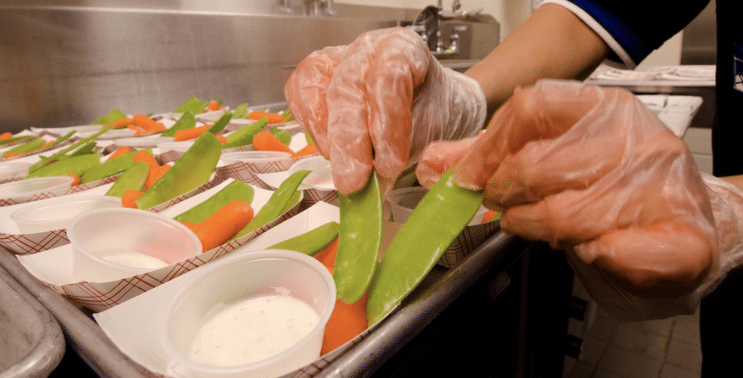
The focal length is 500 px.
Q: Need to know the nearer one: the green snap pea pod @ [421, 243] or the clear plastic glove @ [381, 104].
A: The green snap pea pod
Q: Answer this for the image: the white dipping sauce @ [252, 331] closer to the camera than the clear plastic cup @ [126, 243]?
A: Yes
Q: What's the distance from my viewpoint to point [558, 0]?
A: Roughly 40.7 centimeters
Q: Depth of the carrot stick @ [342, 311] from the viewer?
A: Roughly 22.1 centimeters
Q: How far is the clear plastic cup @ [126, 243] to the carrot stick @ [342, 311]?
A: Roughly 13.4 centimeters
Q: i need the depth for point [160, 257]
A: Roughly 27.2 centimeters
